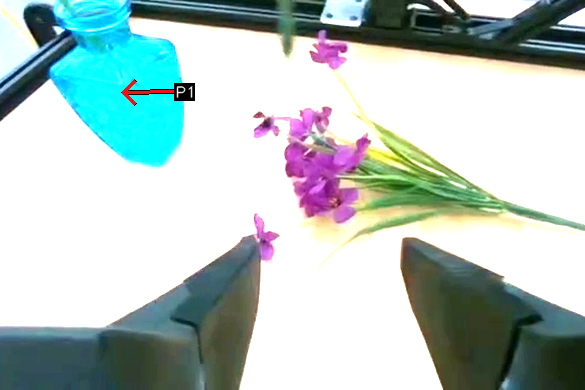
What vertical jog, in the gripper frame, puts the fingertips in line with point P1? up 1.6 inches
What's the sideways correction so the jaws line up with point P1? left 5.3 inches
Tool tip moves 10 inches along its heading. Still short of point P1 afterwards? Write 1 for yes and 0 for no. 0
